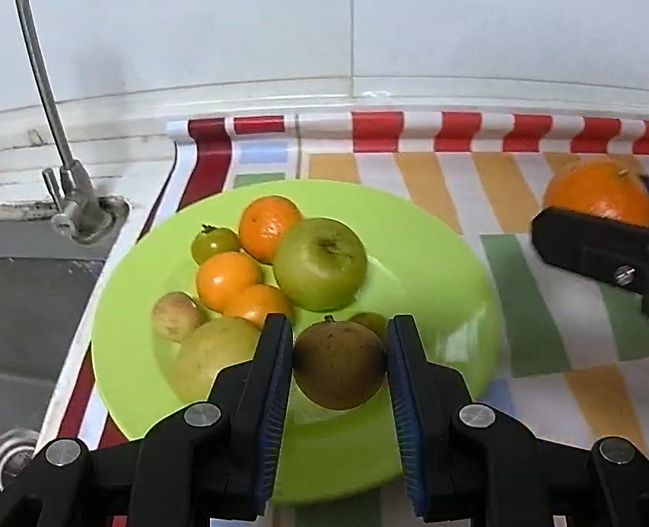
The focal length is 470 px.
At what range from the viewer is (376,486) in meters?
0.179

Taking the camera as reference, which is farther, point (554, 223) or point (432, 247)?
point (432, 247)

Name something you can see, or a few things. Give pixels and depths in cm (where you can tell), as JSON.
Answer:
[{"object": "striped cloth", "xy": [573, 363], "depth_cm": 23.1}, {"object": "pear", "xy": [219, 355]}, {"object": "brown-green round fruit", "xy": [341, 363], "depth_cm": 11.6}, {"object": "green plate", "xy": [443, 294], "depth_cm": 25.8}, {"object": "green apple", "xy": [322, 264], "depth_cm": 23.6}]

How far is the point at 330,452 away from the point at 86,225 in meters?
0.268

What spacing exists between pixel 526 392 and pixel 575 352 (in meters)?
0.043

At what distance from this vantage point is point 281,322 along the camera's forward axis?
0.117 metres

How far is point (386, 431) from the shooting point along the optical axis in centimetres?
20.1

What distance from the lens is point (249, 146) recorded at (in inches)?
15.34

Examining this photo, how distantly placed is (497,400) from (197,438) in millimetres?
188

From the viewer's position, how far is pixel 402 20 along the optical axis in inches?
13.02

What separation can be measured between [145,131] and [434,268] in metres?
0.276

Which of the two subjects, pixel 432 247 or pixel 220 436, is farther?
pixel 432 247

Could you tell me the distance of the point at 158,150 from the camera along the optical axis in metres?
0.393

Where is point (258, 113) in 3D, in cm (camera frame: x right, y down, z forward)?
(-5.4, -12.1, 36.4)

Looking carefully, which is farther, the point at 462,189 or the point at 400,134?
the point at 400,134

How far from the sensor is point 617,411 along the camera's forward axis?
0.205 m

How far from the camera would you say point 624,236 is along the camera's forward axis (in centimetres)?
10.4

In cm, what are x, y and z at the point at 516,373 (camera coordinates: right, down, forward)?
(10.1, 6.1, 23.1)
